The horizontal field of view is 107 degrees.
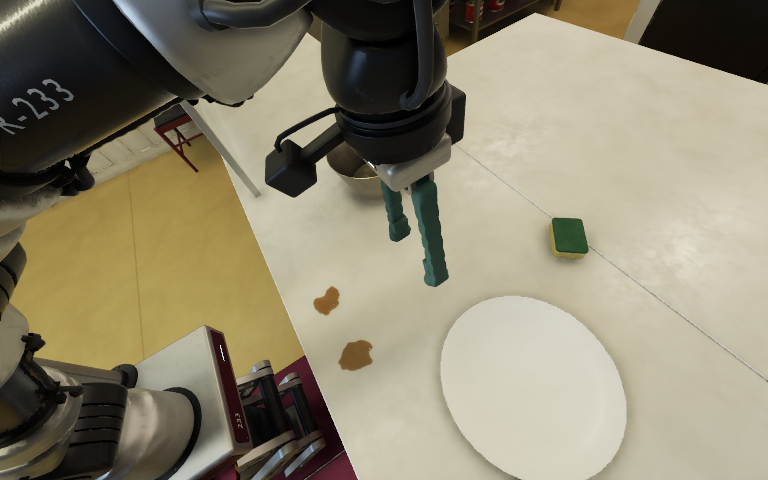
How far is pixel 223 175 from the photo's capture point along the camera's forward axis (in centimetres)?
245.6

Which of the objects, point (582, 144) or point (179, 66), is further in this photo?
point (582, 144)

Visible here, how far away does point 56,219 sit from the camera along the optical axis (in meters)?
2.496

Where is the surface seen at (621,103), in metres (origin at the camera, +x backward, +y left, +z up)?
(-0.914, -0.759, 0.436)

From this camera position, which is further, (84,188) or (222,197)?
(222,197)

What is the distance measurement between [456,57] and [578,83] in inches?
19.27

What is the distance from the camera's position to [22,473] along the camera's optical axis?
1.073 feet

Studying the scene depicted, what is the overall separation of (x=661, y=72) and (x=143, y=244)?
10.044 feet

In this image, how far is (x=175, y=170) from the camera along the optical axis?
8.553 ft

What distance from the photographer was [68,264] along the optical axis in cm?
217.3

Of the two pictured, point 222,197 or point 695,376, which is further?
point 222,197

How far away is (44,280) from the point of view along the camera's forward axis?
212.3cm

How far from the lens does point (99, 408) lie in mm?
428

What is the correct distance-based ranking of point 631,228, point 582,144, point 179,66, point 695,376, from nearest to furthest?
point 179,66
point 695,376
point 631,228
point 582,144

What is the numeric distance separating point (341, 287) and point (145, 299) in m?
1.890

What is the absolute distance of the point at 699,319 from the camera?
1.836 feet

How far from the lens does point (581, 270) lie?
64.8 cm

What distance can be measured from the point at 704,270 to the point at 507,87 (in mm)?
801

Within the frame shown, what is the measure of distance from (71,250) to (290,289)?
268.6 cm

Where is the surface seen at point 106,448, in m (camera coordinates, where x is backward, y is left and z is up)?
(-0.417, 0.405, -0.304)

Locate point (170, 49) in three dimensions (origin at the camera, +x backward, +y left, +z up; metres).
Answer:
(-0.091, 0.068, 0.060)

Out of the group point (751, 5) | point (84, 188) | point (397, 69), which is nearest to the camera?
point (397, 69)

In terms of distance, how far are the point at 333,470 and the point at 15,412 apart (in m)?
1.075
